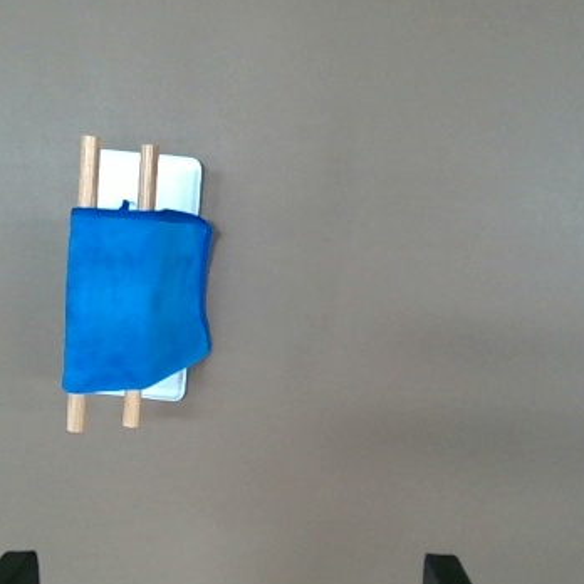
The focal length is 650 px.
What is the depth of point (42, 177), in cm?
64.2
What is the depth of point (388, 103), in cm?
62.2
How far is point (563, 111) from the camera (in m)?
0.62
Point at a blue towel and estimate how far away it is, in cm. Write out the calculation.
Pixel: (138, 331)
Edge pixels: (135, 387), (138, 211)
Apparent size = √((138 − 135)² + (387 − 211)²) = 176 px
True size ≈ 14.8 cm
Depth = focal length × true size / apparent size = 650 × 14.8 / 176 = 54.7 cm
